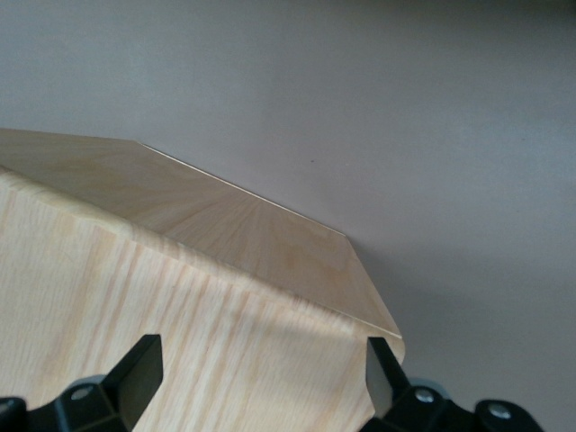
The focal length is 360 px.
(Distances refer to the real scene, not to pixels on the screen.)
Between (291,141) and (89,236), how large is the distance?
276 mm

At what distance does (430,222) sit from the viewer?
1.414ft

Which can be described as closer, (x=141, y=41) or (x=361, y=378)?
(x=361, y=378)

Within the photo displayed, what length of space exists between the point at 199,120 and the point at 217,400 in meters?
0.315

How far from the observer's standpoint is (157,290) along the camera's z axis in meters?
0.193

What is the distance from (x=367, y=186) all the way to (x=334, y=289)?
0.232 meters

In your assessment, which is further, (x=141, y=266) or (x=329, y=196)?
(x=329, y=196)

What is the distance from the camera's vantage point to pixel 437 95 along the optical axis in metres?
0.412

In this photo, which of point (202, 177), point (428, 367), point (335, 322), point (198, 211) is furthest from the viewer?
point (428, 367)

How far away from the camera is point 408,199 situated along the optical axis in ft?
1.405

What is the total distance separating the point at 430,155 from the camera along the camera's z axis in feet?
1.382

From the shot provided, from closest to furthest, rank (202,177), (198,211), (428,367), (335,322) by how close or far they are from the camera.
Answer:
1. (335,322)
2. (198,211)
3. (202,177)
4. (428,367)

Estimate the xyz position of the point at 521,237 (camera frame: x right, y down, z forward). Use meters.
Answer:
(0.274, 0.029, 0.432)

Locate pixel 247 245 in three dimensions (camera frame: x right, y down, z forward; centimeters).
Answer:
(-2.9, 2.0, 22.7)

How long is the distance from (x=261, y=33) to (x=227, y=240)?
0.947 ft

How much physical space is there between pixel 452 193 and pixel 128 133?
15.50 inches

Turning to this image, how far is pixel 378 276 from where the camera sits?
1.445 feet

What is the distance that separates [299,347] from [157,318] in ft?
0.265

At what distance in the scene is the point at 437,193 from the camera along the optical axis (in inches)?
16.80

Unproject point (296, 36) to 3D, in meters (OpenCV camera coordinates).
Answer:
(0.003, -0.199, 0.404)

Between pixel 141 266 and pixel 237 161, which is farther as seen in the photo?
pixel 237 161

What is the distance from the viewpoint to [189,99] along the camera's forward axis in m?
0.420

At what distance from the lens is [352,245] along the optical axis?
1.403ft
